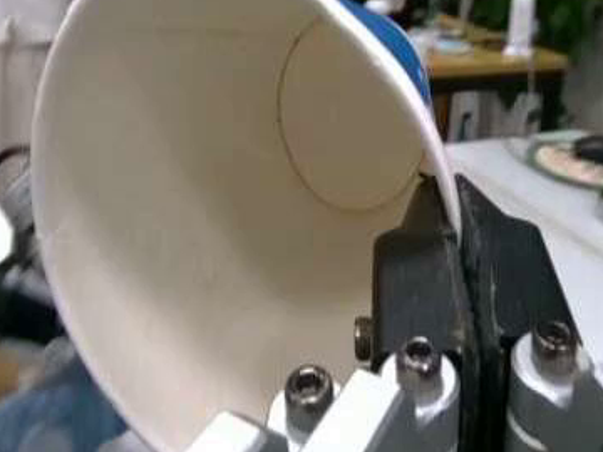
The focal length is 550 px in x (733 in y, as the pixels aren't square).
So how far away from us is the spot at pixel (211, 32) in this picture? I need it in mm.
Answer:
181 mm
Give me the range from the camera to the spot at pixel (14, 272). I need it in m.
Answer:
0.37 m
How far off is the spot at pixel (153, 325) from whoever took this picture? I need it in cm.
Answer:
20 cm
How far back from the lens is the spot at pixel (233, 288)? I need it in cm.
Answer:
21 cm
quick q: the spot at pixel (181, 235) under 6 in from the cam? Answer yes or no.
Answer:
No
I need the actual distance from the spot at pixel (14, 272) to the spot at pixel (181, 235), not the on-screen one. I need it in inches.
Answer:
8 in
